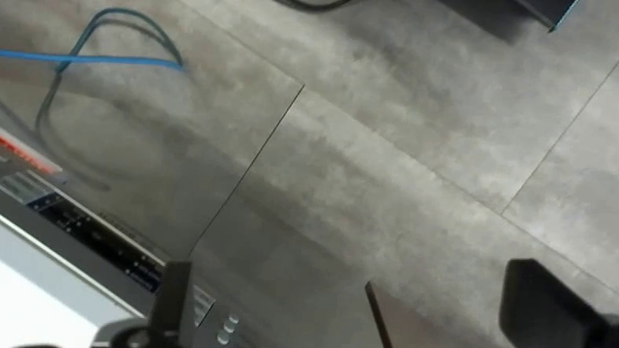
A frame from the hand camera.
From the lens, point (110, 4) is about 1163 mm away.
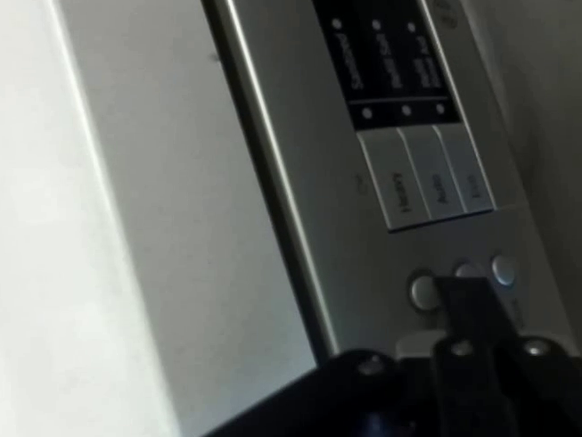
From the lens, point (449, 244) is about 185 mm away.
